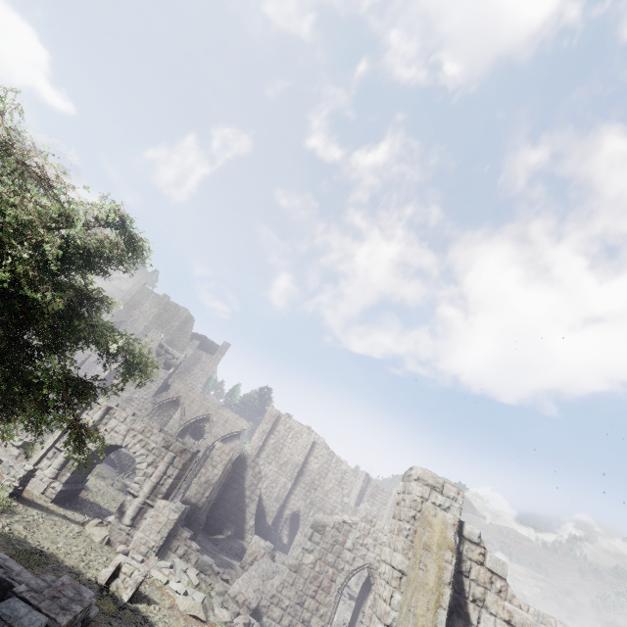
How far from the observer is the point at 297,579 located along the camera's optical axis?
48.6 ft

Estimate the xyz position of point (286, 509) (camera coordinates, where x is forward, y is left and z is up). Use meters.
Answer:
(33.03, 2.84, -20.70)

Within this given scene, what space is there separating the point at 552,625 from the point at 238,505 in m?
19.6

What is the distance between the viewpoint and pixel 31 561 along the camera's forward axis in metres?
9.87

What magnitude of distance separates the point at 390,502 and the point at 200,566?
34.5m

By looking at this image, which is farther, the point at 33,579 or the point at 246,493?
the point at 246,493

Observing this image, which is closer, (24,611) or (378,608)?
(24,611)

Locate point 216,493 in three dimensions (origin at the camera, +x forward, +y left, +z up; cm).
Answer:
(2031, 632, -1165)

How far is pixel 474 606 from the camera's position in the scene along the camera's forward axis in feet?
25.6

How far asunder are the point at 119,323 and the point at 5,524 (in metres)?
49.6

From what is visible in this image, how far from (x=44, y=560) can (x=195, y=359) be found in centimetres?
4886

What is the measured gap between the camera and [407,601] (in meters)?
7.30

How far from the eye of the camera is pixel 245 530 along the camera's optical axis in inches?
934

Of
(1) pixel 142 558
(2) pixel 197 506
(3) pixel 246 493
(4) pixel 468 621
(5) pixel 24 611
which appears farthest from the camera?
(3) pixel 246 493

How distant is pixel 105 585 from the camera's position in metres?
10.9

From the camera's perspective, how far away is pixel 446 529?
7953mm

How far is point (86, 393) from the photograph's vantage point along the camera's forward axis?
20.3ft

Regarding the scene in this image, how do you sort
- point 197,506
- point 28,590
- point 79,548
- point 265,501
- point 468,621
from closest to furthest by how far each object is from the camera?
point 28,590 → point 468,621 → point 79,548 → point 197,506 → point 265,501

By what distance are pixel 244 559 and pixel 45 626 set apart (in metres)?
15.0

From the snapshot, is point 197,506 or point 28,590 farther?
point 197,506

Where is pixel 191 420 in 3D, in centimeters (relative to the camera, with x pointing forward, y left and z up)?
(3566, 1387, -1220)

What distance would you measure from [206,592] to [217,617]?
1.16 m

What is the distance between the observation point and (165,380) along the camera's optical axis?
46.0 meters
